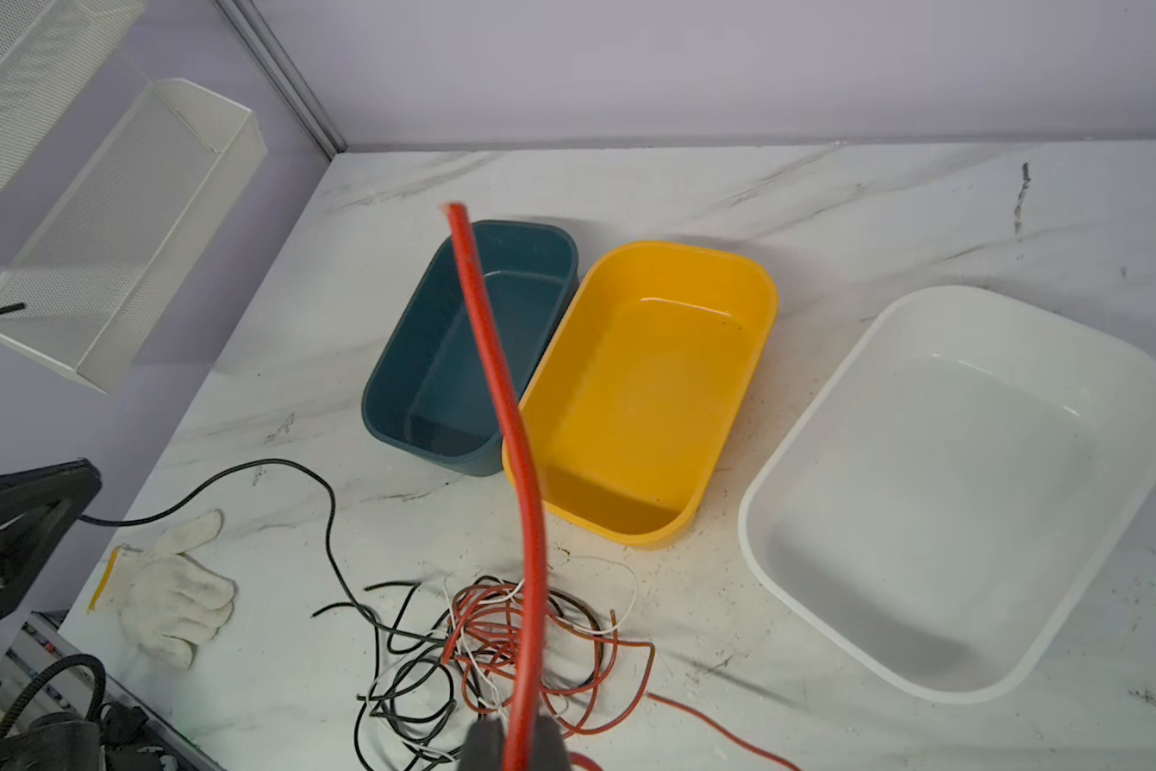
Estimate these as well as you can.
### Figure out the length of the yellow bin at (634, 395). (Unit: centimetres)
Roughly 24.2 centimetres.

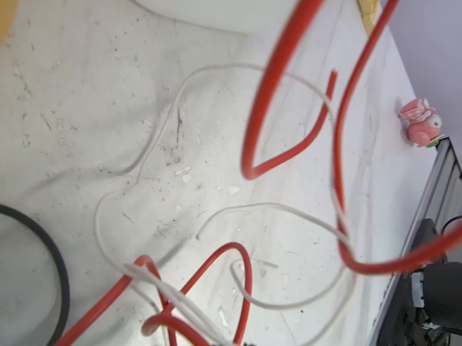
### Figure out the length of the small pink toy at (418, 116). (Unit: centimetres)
Roughly 6.1 centimetres.

